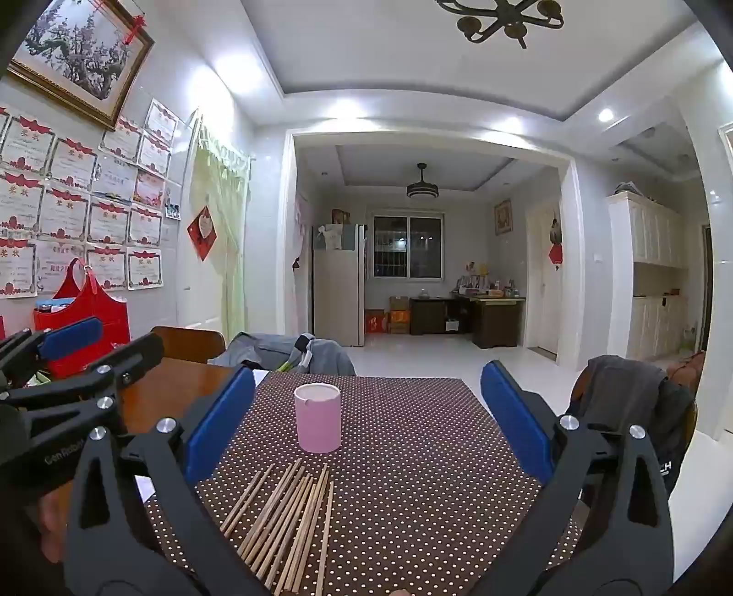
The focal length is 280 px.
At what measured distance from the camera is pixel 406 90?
1.99 meters

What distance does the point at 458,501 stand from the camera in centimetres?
30.2

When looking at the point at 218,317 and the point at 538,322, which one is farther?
the point at 538,322

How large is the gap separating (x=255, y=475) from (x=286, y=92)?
2.72m

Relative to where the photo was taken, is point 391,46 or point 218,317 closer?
point 391,46

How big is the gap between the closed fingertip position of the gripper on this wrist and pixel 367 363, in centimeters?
314.5

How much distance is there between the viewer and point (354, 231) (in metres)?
3.97

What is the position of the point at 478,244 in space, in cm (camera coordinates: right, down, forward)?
(207.2, -75.2, 480.1)

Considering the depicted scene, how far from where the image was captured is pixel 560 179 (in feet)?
8.47

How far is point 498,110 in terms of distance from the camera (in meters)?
2.03

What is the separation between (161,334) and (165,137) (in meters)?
1.11

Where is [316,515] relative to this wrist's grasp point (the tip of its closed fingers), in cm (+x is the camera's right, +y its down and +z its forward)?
(-6.3, 26.5, 15.2)

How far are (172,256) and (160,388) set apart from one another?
3.694ft

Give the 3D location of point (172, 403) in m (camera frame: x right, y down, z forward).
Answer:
(-0.463, 0.285, 0.536)

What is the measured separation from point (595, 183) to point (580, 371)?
2147mm

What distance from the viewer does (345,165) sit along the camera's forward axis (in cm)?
389.3

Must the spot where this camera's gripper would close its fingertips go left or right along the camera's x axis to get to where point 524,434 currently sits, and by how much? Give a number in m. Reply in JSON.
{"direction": "right", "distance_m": 0.051}

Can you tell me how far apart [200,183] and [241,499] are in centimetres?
209.5

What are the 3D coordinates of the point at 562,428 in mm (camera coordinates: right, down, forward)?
(59, 42, 61)

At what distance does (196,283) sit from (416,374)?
7.324ft

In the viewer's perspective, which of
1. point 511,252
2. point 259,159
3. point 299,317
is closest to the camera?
point 259,159

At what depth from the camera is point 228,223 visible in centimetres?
224.3

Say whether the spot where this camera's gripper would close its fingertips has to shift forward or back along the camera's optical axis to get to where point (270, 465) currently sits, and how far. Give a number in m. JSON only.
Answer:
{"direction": "forward", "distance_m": 0.255}

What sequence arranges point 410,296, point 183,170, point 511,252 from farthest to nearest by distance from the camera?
1. point 410,296
2. point 511,252
3. point 183,170

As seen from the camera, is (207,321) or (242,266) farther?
(242,266)

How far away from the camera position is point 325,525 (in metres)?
0.26

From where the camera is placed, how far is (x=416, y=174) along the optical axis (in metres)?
4.08
